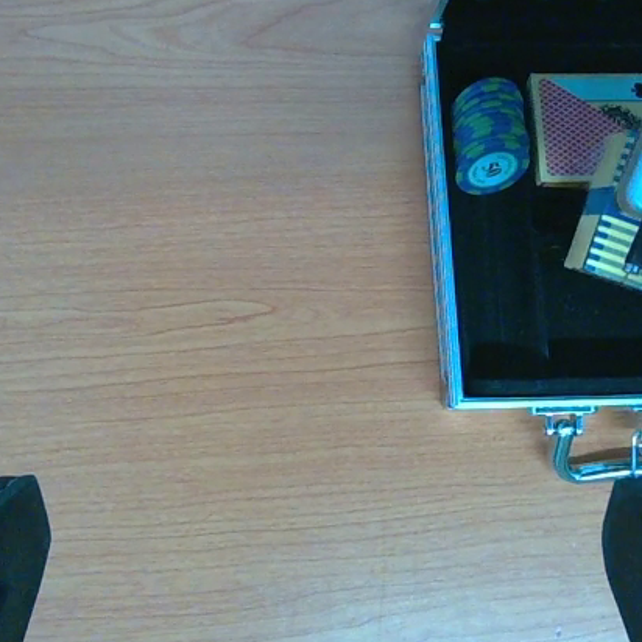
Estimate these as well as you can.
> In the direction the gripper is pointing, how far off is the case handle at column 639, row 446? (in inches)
Looks like 7.0 inches.
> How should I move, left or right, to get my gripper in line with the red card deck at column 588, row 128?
Should be right.
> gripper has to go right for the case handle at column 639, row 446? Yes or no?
Yes
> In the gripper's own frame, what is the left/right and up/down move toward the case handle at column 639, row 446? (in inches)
The gripper should go 6.3 inches to the right and 5.1 inches down.
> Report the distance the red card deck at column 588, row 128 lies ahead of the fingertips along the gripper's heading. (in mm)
Estimated 270 millimetres.
